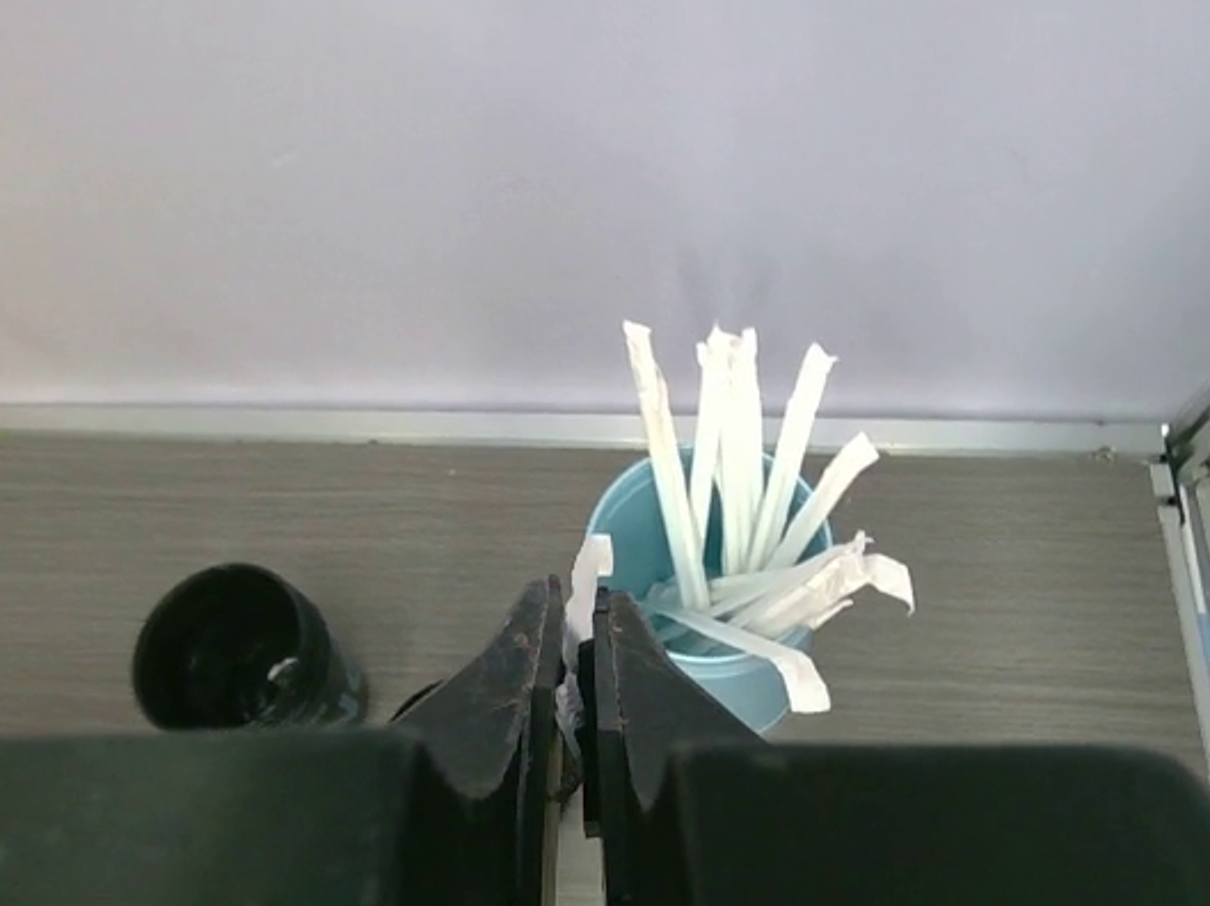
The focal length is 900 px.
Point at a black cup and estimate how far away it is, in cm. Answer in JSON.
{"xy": [236, 650], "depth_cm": 49.1}
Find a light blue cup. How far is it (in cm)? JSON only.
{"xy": [744, 682], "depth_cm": 39.2}
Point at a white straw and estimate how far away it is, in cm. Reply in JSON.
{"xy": [806, 399], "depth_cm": 37.0}
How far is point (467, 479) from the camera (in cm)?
59.7
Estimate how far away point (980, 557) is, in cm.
52.8
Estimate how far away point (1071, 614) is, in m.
0.506
